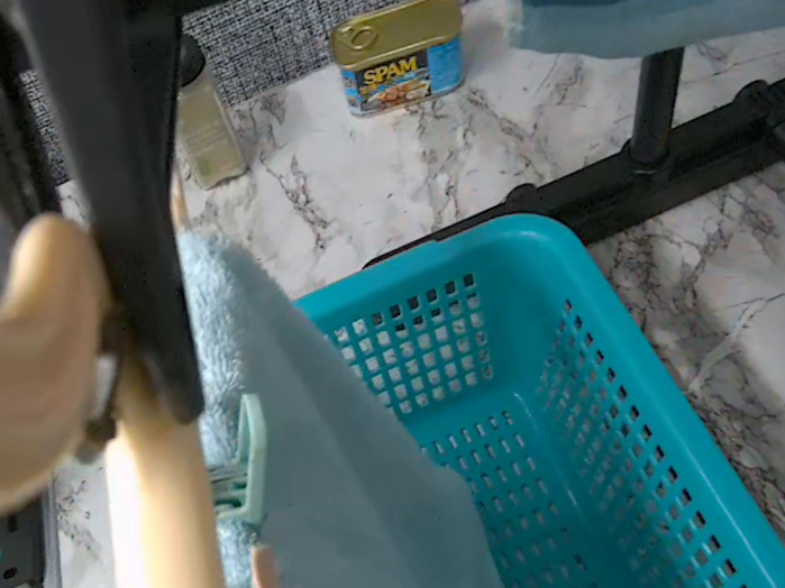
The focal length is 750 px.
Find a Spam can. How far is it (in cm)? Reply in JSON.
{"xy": [399, 51], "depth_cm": 57.4}
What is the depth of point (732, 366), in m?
0.439
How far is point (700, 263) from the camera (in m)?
0.475
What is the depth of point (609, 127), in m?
0.546
